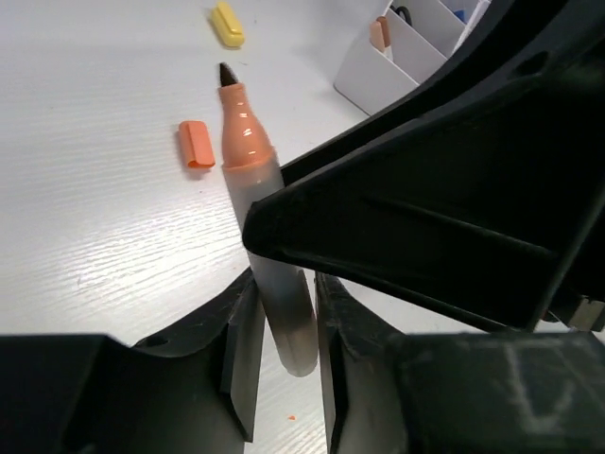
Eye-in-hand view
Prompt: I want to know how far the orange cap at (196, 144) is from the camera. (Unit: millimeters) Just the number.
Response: 292

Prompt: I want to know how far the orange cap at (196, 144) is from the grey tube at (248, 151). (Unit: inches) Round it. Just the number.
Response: 8

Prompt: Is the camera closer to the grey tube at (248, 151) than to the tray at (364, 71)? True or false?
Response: true

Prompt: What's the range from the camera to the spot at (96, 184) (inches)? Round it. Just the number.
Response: 10

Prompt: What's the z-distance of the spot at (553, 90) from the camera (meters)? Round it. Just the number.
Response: 0.08

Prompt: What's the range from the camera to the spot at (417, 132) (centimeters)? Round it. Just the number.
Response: 9

